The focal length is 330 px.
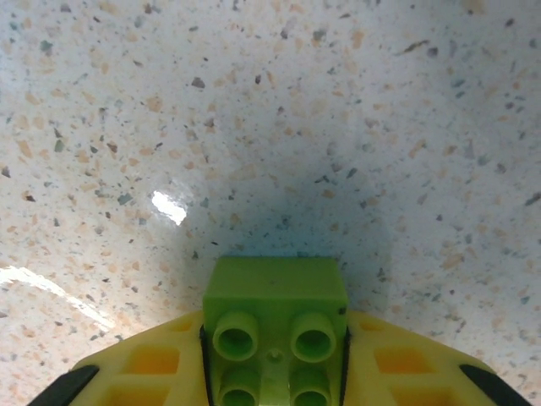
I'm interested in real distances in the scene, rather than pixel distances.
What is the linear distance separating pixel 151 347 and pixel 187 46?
6.6 cm

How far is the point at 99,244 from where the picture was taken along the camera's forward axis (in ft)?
0.292

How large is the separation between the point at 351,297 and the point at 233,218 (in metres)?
0.039

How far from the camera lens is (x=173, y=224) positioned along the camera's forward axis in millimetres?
86

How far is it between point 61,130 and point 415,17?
0.280 feet

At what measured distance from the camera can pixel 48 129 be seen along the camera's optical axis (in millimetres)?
80

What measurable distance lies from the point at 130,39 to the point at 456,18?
0.071 m

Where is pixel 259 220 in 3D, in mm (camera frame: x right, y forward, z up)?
(-3, 85, -4)

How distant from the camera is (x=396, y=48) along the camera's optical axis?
7.2 centimetres

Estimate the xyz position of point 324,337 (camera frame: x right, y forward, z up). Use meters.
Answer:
(0.011, 0.072, -0.029)

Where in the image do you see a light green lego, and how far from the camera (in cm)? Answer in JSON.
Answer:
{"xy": [275, 326], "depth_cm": 7.3}

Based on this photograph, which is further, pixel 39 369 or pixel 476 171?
pixel 39 369

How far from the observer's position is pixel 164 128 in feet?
0.259

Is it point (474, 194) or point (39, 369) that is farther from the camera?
point (39, 369)

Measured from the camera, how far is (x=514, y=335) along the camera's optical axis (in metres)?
0.093

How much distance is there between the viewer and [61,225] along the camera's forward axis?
0.288 ft

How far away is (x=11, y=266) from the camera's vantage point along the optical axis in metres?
0.092
